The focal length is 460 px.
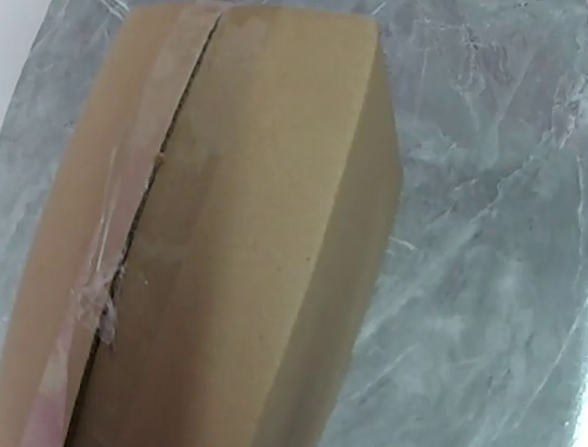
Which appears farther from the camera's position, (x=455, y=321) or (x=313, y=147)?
(x=455, y=321)

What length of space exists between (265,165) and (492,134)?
0.22 meters

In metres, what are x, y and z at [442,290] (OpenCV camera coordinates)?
(0.098, 0.042, 0.285)

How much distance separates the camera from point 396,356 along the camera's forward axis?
28.4 cm

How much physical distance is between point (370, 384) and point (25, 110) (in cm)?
52.3

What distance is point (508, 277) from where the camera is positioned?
0.27 m

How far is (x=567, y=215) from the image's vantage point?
0.27m

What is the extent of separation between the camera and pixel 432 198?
30.3 centimetres

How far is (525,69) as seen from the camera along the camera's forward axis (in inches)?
11.87

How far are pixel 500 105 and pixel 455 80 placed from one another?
4.0 cm

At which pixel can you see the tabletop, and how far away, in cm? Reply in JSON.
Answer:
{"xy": [513, 248], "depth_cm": 27.5}

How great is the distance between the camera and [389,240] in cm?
30.6

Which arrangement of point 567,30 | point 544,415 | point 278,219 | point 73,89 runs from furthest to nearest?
point 73,89
point 567,30
point 544,415
point 278,219

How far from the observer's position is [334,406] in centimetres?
28.5

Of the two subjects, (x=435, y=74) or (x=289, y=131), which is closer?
(x=289, y=131)

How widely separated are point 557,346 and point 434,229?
116mm

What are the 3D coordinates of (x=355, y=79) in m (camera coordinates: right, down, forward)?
(0.022, -0.049, 0.148)

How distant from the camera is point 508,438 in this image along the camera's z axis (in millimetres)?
242
